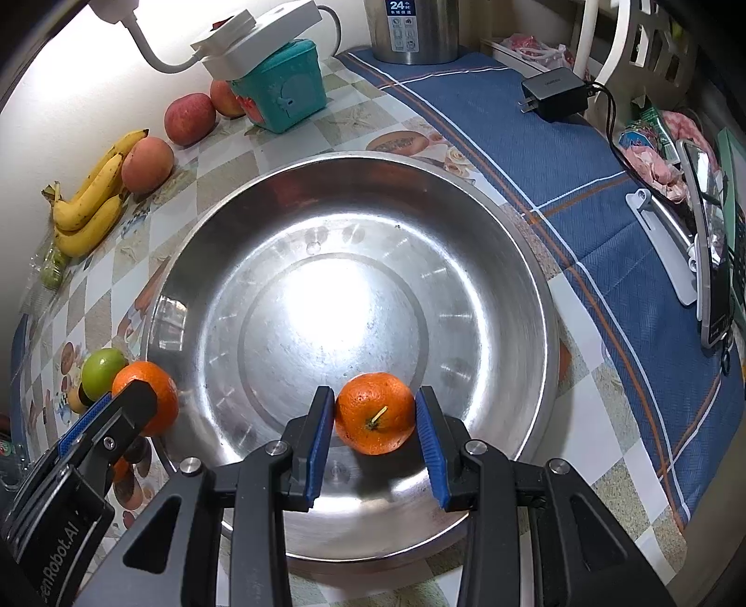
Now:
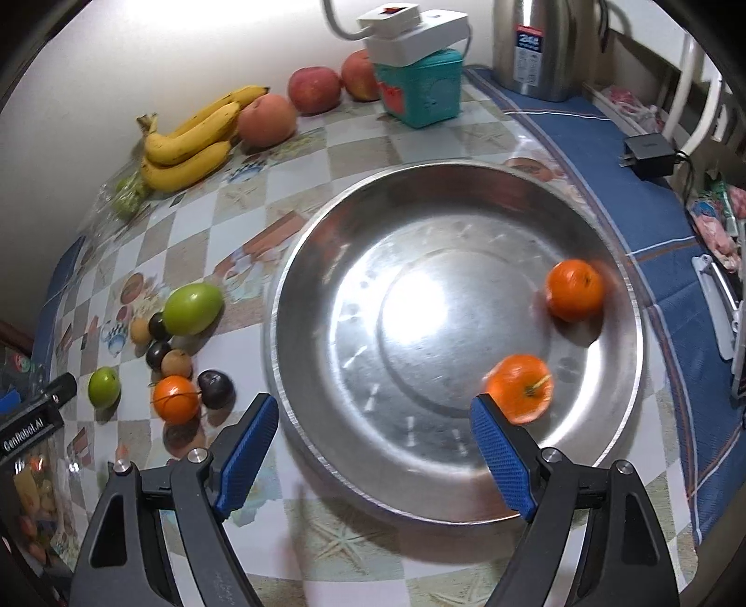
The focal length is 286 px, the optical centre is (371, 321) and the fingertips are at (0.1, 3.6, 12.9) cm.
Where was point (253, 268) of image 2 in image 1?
[143, 323]
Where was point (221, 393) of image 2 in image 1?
[135, 449]
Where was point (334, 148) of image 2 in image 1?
[202, 178]
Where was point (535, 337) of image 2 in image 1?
[409, 340]
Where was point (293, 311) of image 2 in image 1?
[164, 363]
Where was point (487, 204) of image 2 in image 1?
[343, 199]
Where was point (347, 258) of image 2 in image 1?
[209, 295]
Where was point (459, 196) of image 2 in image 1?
[312, 199]
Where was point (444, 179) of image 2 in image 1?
[291, 185]
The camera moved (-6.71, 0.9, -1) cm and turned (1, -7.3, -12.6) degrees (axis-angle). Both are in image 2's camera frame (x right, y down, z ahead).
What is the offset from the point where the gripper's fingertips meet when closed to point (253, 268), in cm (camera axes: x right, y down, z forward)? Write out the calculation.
Match in image 1: (143, 323)
Lens distortion: too large to triangulate
Depth by eye ≈ 21.9 cm
Right of the camera ≈ -9.8 cm
Down from the camera ≈ -4.3 cm
Offset = (right, down, depth) - fingertips = (-9.8, -4.3, 21.9) - (0.1, 3.6, 12.9) = (-9.9, -7.9, 9.0) cm
Between the fingers? no
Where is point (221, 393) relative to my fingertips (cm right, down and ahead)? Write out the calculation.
Match in image 1: (135, 449)
Lens distortion: too large to triangulate
Depth by eye ≈ 16.7 cm
Right of the camera ≈ -10.0 cm
Down from the camera ≈ 4.8 cm
Offset = (right, down, depth) - fingertips = (-10.0, 4.8, 16.7) - (0.1, 3.6, 12.9) = (-10.1, 1.2, 3.8) cm
Between the fingers? no
